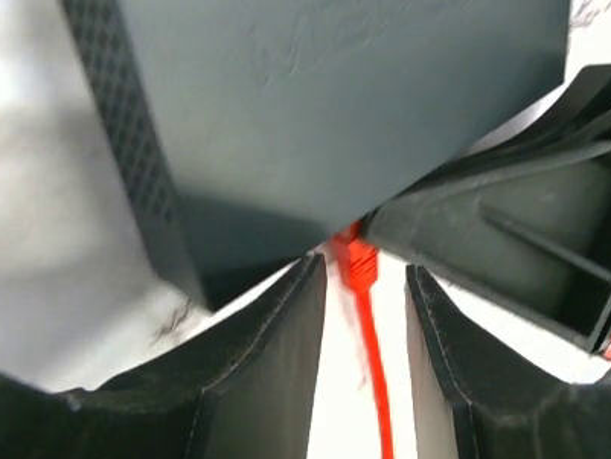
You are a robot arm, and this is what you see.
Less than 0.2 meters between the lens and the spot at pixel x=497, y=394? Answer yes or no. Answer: Yes.
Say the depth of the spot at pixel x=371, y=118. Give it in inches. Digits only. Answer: 5.6
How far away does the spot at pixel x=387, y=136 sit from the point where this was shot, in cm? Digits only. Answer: 14.9
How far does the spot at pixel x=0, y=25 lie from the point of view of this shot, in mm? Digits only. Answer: 109
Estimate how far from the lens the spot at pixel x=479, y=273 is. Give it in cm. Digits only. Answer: 17.8
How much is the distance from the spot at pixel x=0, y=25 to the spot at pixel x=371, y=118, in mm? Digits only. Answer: 77
